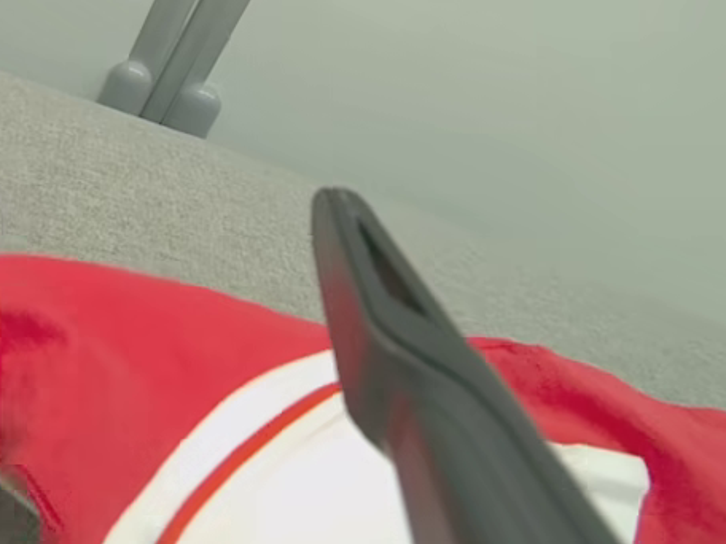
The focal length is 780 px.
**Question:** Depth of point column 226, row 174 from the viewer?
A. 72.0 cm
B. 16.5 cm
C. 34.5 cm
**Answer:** C.

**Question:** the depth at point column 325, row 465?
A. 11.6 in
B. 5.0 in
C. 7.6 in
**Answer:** C.

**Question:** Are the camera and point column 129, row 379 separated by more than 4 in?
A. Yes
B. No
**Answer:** A.

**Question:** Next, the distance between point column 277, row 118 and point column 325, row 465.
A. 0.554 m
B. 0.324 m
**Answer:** A.

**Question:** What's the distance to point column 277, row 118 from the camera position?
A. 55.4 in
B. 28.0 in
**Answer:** B.

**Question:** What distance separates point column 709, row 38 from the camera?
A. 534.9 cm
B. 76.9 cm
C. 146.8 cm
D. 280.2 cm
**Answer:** B.

